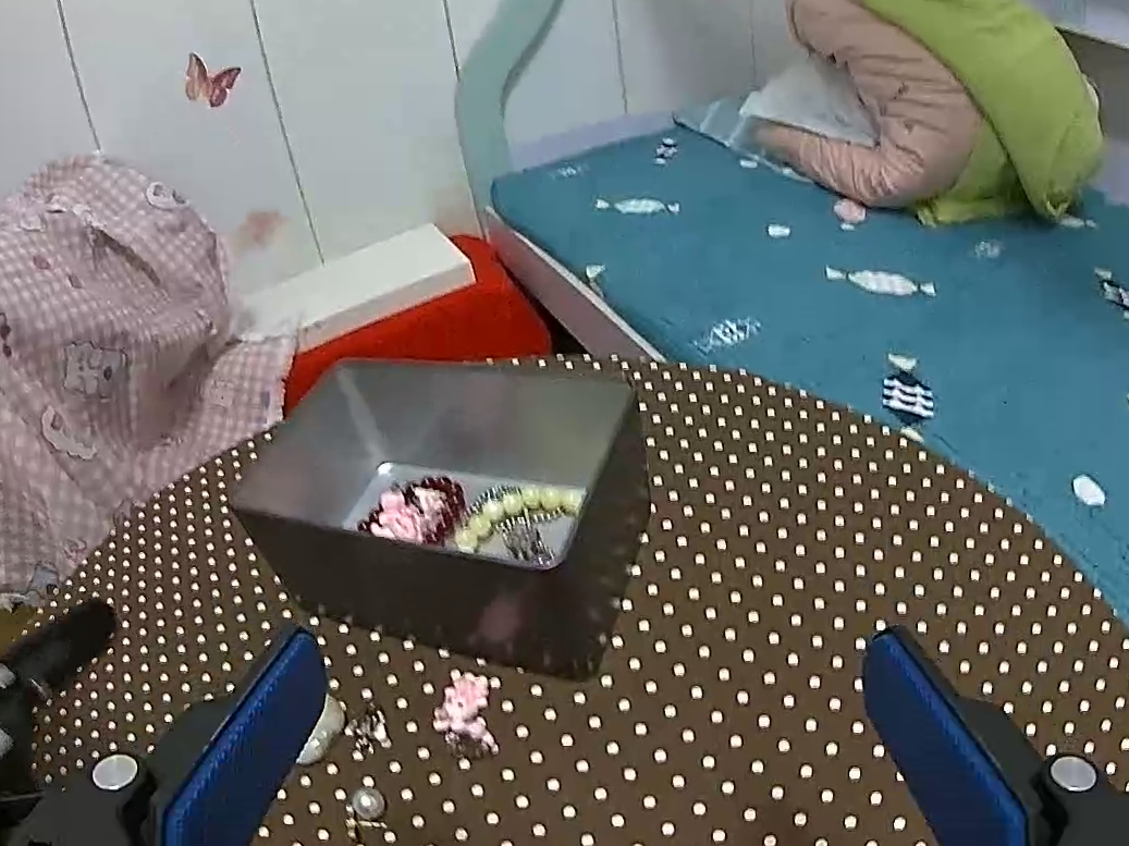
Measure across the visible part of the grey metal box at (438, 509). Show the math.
Actual span ≈ 11.4 cm
Opposite edges: (409, 636), (473, 364)
Span in pixels = √((473 - 409)² + (636 - 364)²) = 279 px
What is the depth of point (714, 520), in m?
0.285
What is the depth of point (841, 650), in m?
0.228
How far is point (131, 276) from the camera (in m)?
0.889
